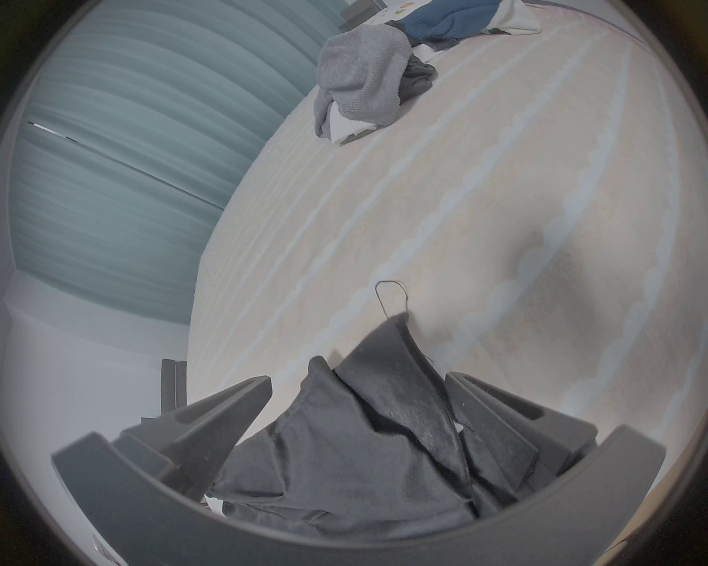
Input: How far off is point [336, 379] from whoever took this picture?
Output: 15 cm
Input: Estimate depth: point [427, 363].
Output: 12 cm
Input: Work out which of point [402, 367] and point [181, 264] is closer to the camera.
Output: point [402, 367]
Input: How far does the camera sit from point [301, 251]?
Output: 25 cm
